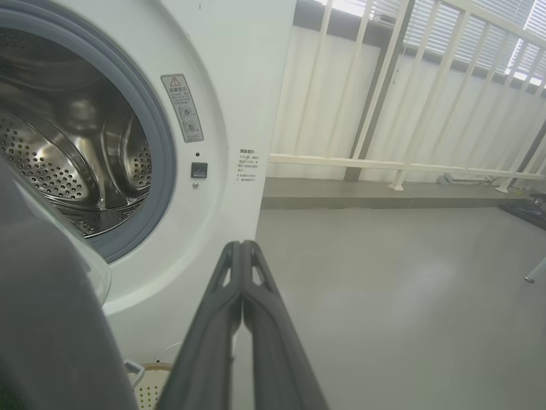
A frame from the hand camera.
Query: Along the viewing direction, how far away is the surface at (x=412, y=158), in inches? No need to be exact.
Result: about 60 in
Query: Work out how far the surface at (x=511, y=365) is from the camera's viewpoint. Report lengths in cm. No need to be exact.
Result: about 76 cm
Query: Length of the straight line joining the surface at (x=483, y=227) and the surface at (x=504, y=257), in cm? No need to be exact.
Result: about 28 cm
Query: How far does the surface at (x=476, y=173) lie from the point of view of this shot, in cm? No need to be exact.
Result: about 175 cm
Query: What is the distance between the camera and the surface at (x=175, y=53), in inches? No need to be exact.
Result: about 11 in
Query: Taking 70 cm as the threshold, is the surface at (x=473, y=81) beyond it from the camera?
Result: yep
